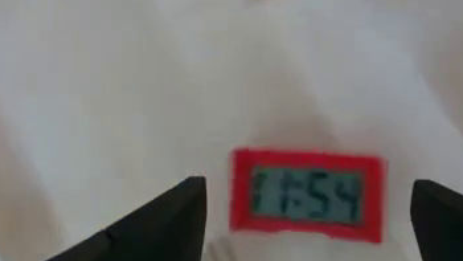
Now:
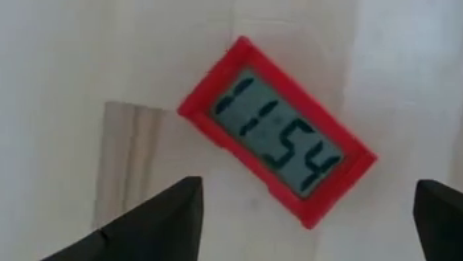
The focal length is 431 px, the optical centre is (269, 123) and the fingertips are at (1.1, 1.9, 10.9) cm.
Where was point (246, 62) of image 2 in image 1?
[251, 164]
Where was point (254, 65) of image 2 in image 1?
[257, 161]
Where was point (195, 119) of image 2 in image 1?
[246, 226]
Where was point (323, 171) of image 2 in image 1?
[359, 196]
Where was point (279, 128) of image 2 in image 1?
[304, 189]
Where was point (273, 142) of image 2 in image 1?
[308, 201]
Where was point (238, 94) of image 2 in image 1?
[261, 188]
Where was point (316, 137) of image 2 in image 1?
[332, 176]
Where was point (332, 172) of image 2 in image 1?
[365, 192]
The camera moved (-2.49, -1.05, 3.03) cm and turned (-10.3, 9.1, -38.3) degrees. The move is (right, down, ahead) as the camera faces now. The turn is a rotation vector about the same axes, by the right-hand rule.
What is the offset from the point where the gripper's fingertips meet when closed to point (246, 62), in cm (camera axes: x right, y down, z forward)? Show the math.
Match in image 1: (251, 164)
Lens distortion: small
Corrected for the turn = (251, 164) rotated by (10.3, -9.1, 38.3) degrees = (189, 49)
Shift in x = 189 - 246 = -57 px
Pixels from centre = 189 - 269 = -80 px
Depth = (focal length * move right - pixels from centre * move ahead) / shift = (431 * (-2.49) - (-80) * 3.03) / (-57) = (-1073.19 - (-242.4)) / (-57) = -830.79 / (-57) = 14.6 cm
Right of the camera = (x - centre x) * depth / focal length = (246 - 269) * 14.6 / 431 = -0.8 cm
Down from the camera = (y - centre y) * depth / focal length = (62 - 123) * 14.6 / 431 = -2.1 cm
Offset = (right, down, depth) - fingertips = (-0.8, -2.1, 14.6) - (1.1, 1.9, 10.9) = (-1.9, -4.0, 3.7) cm
Between the fingers? no
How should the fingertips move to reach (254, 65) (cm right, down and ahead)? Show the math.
Match in image 1: (257, 161)
Lens distortion: small
Corrected for the turn = (257, 161) rotated by (10.3, -9.1, 38.3) degrees = (196, 50)
Shift in x = 196 - 254 = -58 px
Pixels from centre = 196 - 269 = -73 px
Depth = (focal length * move right - pixels from centre * move ahead) / shift = (431 * (-2.49) - (-73) * 3.03) / (-58) = (-1073.19 - (-221.19)) / (-58) = -852 / (-58) = 14.7 cm
Right of the camera = (x - centre x) * depth / focal length = (254 - 269) * 14.7 / 431 = -0.5 cm
Down from the camera = (y - centre y) * depth / focal length = (65 - 123) * 14.7 / 431 = -2.0 cm
Offset = (right, down, depth) - fingertips = (-0.5, -2.0, 14.7) - (1.1, 1.9, 10.9) = (-1.6, -3.9, 3.8) cm
Between the fingers? no
